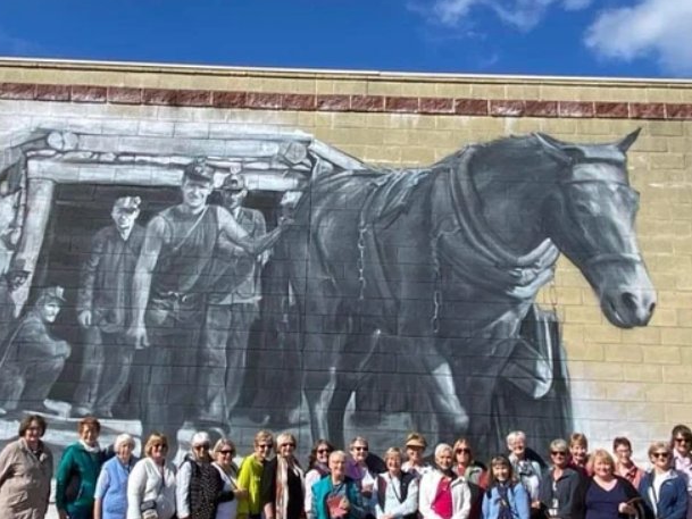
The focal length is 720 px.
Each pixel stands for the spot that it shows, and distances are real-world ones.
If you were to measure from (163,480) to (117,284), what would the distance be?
2277 millimetres

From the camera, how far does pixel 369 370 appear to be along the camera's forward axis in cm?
751

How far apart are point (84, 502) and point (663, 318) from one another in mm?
6160

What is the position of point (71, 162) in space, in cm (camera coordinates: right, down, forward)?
(-311, -109, 811)

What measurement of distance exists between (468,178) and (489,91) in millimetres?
1163

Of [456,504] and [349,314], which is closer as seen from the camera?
[456,504]

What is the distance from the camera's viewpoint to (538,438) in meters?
7.37

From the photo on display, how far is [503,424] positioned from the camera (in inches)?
291

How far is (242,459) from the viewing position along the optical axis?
724 centimetres

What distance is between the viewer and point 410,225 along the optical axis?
8016 mm

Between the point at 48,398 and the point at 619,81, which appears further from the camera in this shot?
the point at 619,81

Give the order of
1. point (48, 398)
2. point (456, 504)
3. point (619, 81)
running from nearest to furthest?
point (456, 504) → point (48, 398) → point (619, 81)

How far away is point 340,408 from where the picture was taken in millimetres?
7366

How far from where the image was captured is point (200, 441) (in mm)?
6377

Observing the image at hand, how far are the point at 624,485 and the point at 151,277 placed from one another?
5034 mm

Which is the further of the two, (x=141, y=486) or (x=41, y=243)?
(x=41, y=243)

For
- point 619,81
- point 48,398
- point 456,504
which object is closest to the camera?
point 456,504

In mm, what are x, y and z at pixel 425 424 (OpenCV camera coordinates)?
(816, 1694, 7361)

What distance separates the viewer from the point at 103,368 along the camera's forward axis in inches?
291

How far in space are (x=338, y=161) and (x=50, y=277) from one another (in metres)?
3.40

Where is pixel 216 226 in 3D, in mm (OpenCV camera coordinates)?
(-1424, -360, 7885)

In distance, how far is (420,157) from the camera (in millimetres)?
8280

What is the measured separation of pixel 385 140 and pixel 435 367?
105 inches
